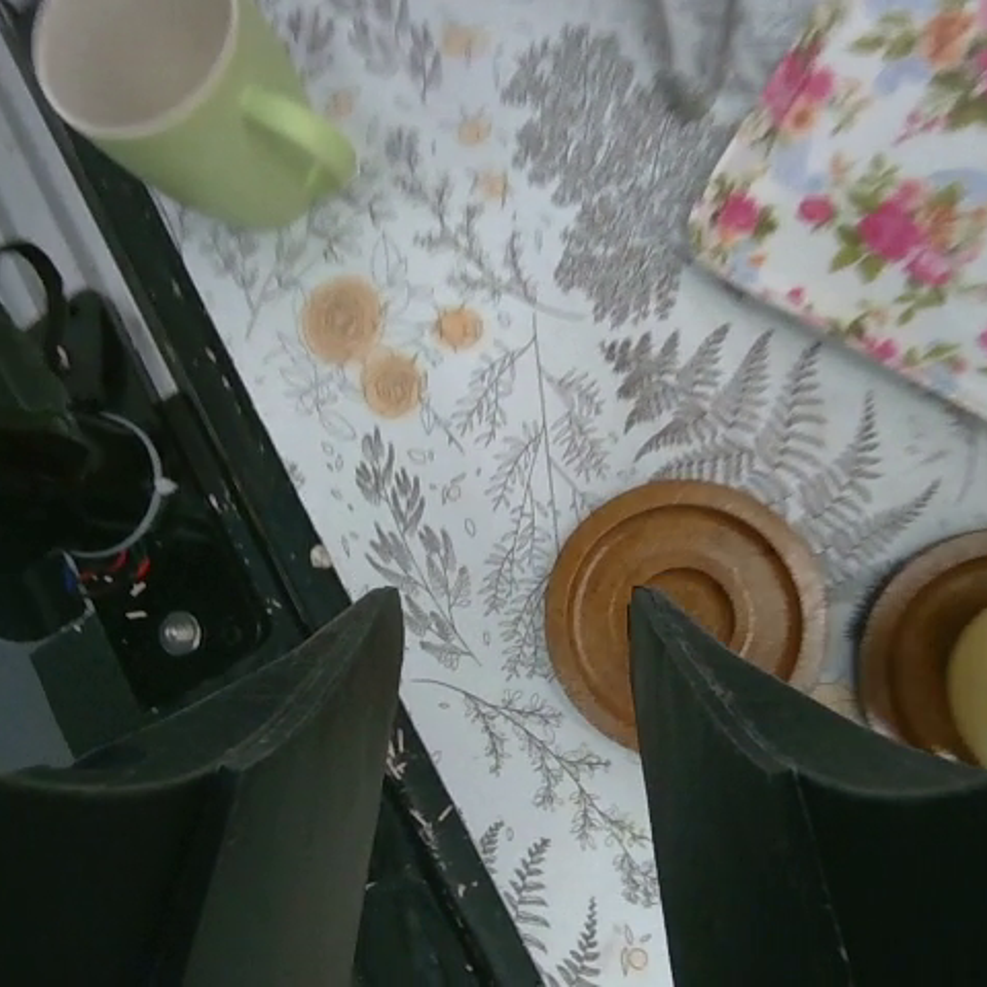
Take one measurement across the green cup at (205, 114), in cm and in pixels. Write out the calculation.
Physical span ≈ 9.0 cm
Endpoints: (58, 114), (317, 114)
Apparent span = 317 - 58 = 259 px
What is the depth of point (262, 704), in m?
0.090
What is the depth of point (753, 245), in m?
0.335
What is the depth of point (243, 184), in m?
0.330
